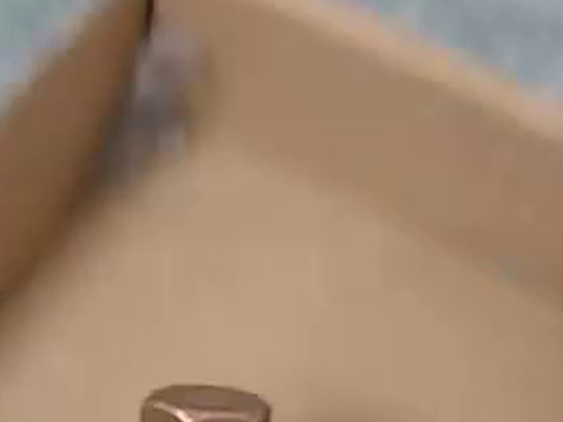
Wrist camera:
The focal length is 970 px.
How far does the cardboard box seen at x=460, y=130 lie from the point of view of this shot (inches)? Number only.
6.3

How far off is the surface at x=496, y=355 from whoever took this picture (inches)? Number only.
6.9

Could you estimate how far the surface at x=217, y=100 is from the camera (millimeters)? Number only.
184

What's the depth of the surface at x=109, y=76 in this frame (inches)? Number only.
6.8

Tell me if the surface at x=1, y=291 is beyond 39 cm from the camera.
no

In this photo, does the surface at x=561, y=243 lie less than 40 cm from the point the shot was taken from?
yes

